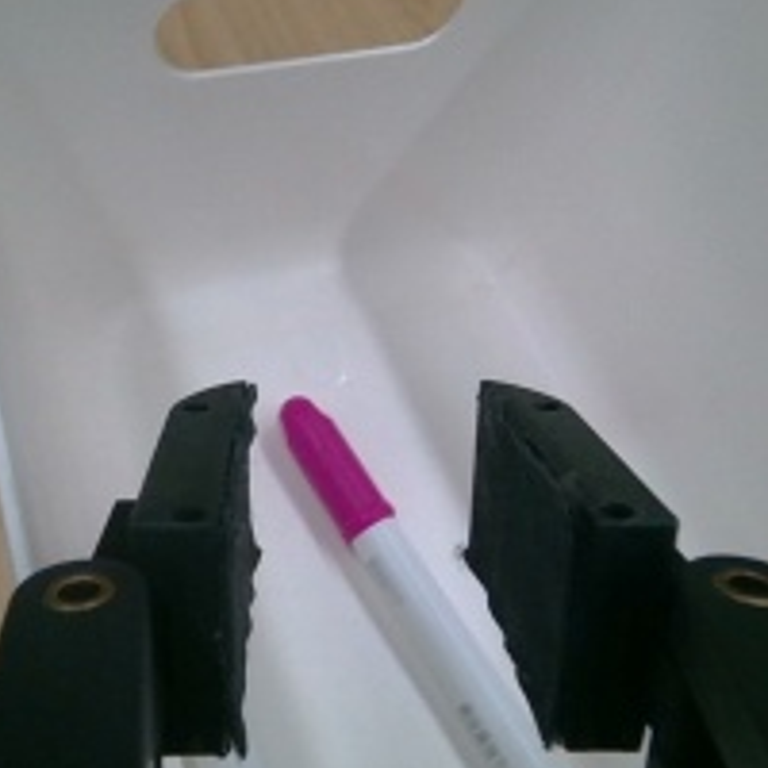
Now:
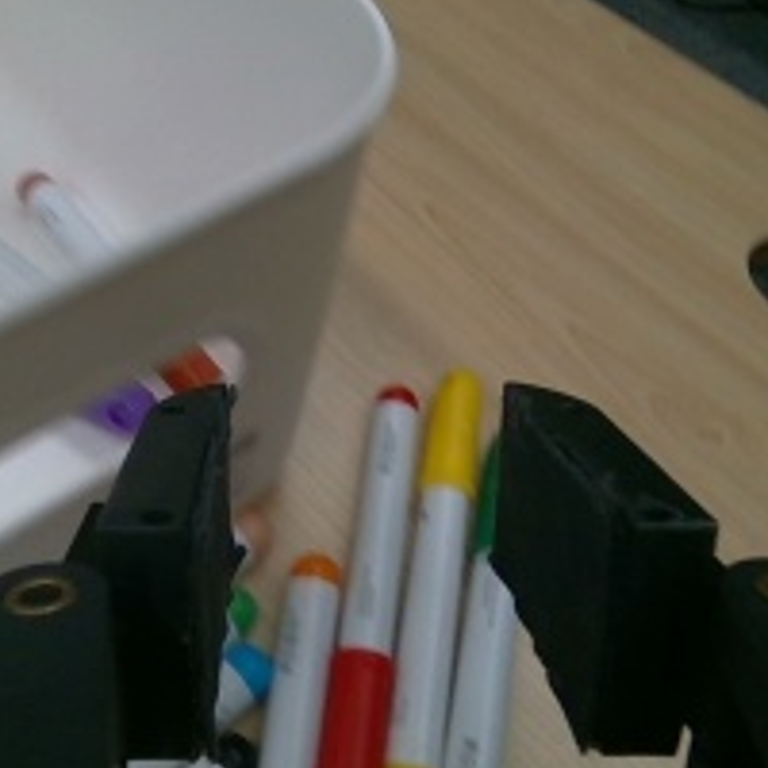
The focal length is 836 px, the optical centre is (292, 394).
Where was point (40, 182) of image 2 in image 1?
hidden
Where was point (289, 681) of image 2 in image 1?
out of view
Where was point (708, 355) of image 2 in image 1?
out of view
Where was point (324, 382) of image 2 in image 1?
out of view
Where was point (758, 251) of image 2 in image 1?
out of view
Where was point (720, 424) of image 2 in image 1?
out of view
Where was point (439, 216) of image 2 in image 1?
out of view
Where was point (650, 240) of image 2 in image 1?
out of view
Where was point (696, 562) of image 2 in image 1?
on the gripper
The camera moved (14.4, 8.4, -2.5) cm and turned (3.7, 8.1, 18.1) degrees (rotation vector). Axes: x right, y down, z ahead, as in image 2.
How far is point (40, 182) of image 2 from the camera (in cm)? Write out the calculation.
In image 1: hidden, so can't triangulate
Depth by eye ≈ 29.6 cm
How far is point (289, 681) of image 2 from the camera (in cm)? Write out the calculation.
In image 1: out of view, so can't triangulate
Depth by eye ≈ 21.6 cm
